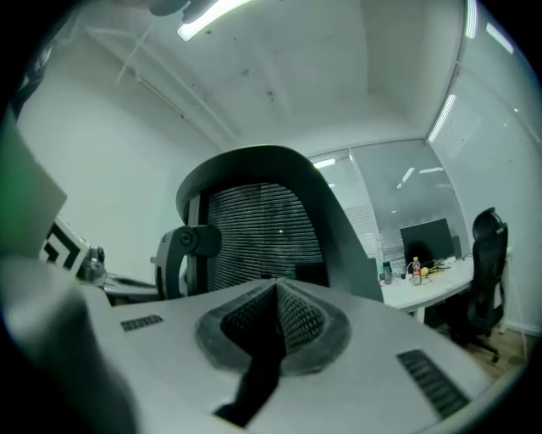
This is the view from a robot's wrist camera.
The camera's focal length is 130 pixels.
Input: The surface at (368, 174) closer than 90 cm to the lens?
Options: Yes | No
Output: No
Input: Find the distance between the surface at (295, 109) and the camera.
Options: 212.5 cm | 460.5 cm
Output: 212.5 cm
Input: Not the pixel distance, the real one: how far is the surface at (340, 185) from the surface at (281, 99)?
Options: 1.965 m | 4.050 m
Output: 1.965 m
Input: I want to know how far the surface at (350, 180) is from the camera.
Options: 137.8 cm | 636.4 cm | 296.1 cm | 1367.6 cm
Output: 137.8 cm
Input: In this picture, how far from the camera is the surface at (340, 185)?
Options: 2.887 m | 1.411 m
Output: 1.411 m
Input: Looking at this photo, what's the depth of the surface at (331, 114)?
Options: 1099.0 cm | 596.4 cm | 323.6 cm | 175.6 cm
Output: 175.6 cm
